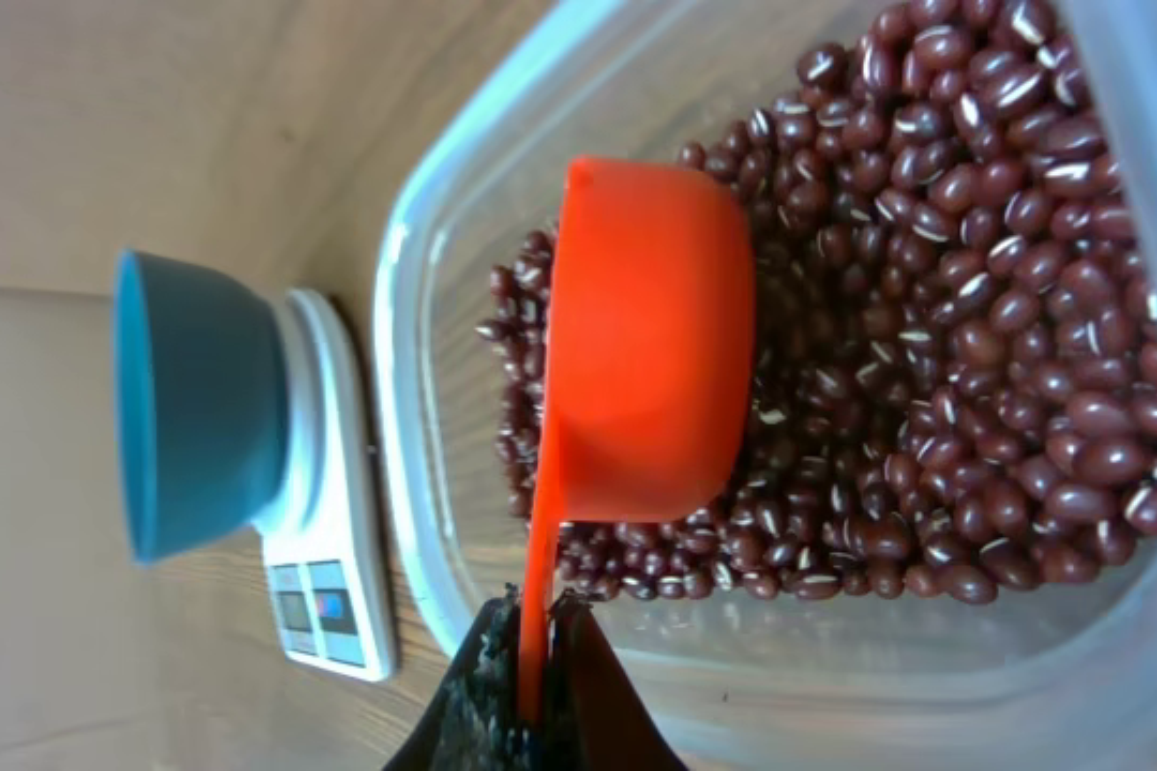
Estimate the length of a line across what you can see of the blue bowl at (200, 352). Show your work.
Real span: about 13.9 cm
Opposite edges: (195, 265), (208, 541)
Span in pixels = sqrt((208 - 195)^2 + (541 - 265)^2) = 276 px
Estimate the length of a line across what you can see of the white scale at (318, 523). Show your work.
Real span: about 20.7 cm
Opposite edges: (287, 297), (335, 671)
Span in pixels = sqrt((335 - 287)^2 + (671 - 297)^2) = 377 px
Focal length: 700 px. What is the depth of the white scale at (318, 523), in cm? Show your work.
Distance from the camera = focal length * real span / span in pixels = 700 * 20.7 / 377 = 38.4 cm
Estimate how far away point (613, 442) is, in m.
0.10
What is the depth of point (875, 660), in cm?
14.7
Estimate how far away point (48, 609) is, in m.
0.97
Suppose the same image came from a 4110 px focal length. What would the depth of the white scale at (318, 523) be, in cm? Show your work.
Distance from the camera = focal length * real span / span in pixels = 4110 * 20.7 / 377 = 225.7 cm
